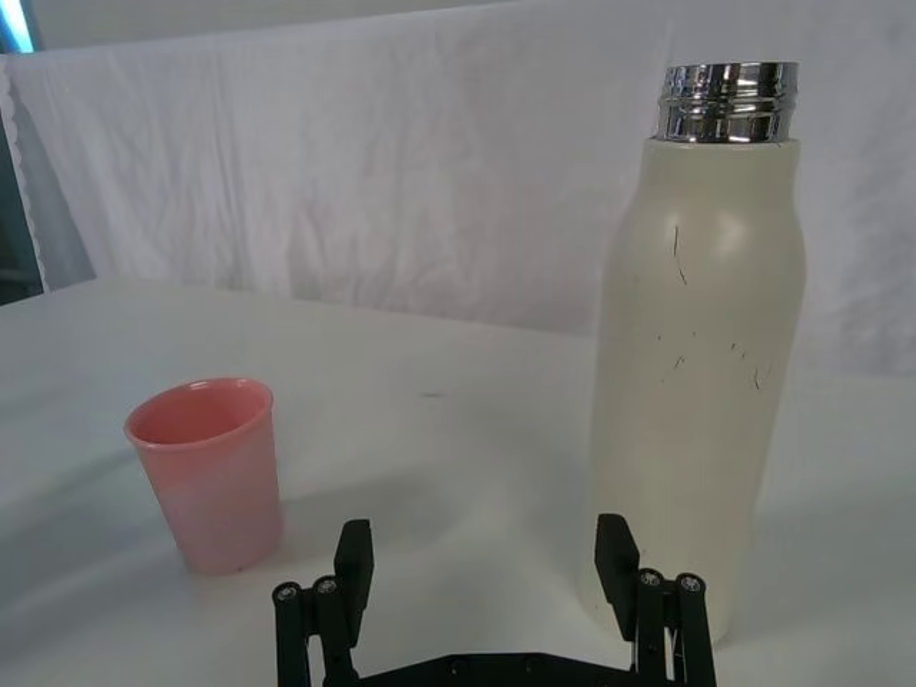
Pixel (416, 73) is 24.8 centimeters above the work surface.
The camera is 22.0 centimeters above the work surface.
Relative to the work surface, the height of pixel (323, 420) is 0.0 centimeters.
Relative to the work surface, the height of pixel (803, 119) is 19.6 centimeters.
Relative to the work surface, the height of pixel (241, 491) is 4.8 centimeters.
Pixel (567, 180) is 14.2 centimeters above the work surface.
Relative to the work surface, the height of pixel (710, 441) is 10.9 centimeters.
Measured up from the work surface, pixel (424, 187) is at 13.0 centimeters.
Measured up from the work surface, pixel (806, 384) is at 0.0 centimeters.
